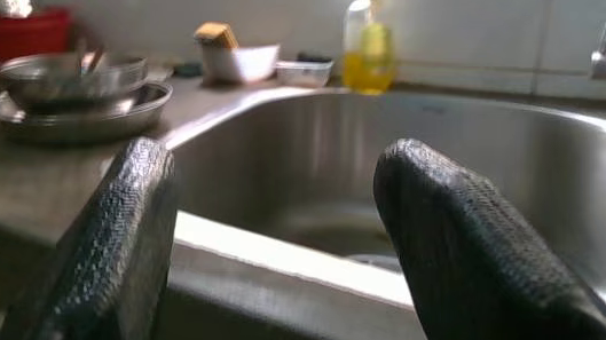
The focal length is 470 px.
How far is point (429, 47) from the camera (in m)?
0.669
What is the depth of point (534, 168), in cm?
56.2
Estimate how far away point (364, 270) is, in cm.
22.5
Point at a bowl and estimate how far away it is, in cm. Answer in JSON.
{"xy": [45, 84], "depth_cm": 42.0}
